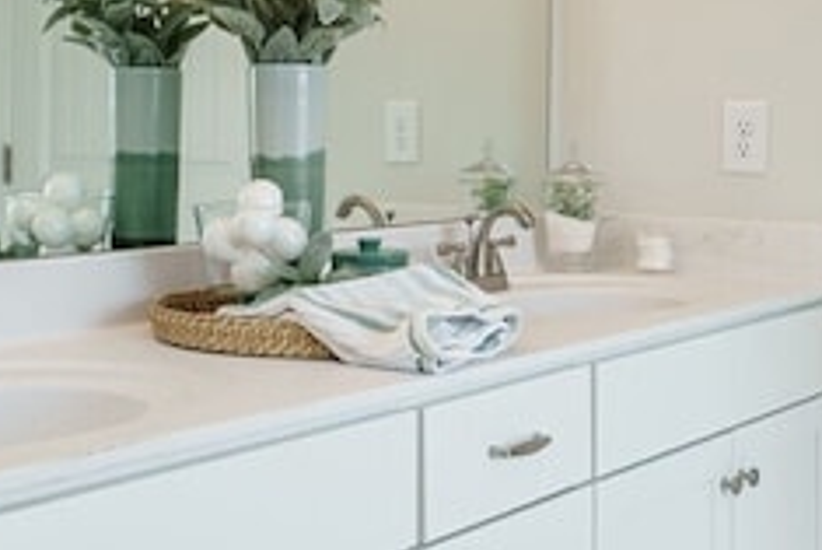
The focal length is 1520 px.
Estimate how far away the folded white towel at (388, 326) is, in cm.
159.8
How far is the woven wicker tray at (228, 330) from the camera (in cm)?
163.5
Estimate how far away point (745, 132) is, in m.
2.438
